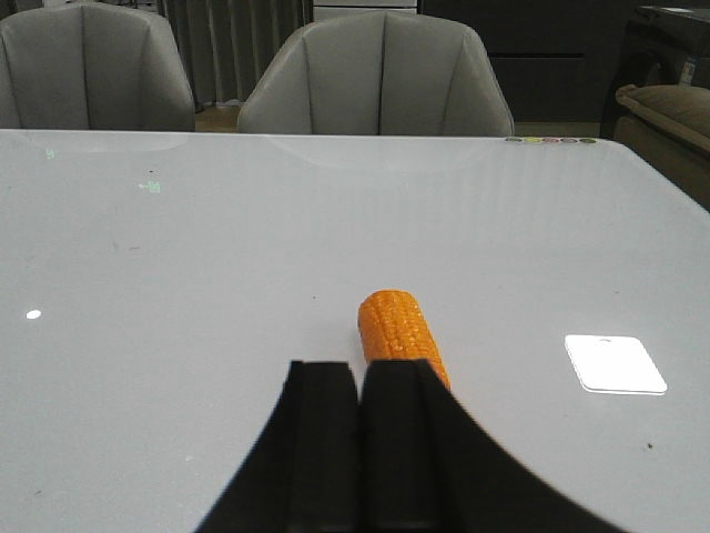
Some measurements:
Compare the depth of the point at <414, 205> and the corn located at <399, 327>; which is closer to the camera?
corn located at <399, 327>
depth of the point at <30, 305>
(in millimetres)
446
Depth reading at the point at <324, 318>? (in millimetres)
436
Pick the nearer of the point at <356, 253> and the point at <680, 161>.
point at <356, 253>
